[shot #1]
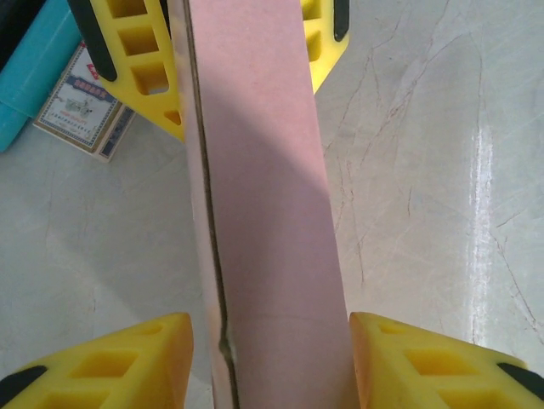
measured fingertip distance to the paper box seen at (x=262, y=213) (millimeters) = 38
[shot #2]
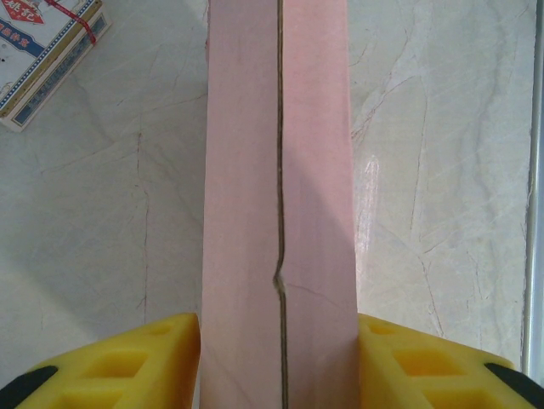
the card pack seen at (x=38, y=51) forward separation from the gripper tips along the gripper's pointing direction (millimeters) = 130
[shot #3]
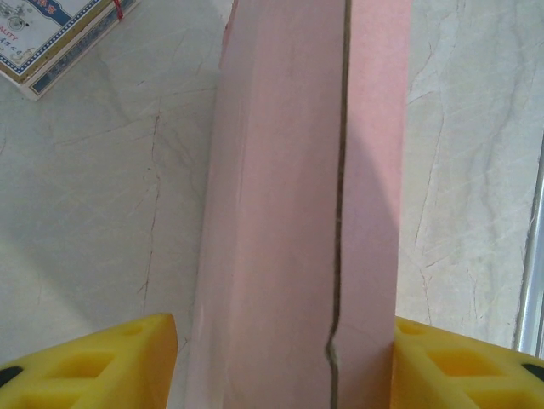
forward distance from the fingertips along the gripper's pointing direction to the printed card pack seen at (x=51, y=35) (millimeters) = 126
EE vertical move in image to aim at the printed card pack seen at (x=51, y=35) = up
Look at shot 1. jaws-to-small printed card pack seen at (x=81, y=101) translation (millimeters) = left 133, up 35, forward 177
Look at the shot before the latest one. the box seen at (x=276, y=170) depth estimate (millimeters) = 70
